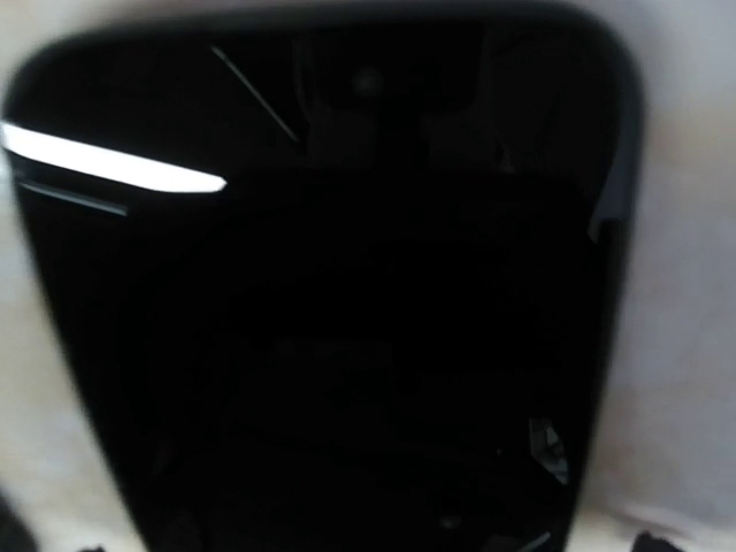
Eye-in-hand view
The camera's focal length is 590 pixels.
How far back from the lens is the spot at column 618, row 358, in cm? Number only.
8.0
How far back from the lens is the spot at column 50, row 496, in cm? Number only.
9.8
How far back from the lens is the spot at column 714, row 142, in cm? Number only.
6.6
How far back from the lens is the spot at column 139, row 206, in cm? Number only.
6.9
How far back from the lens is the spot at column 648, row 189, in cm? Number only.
6.9
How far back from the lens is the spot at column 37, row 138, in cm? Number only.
6.8
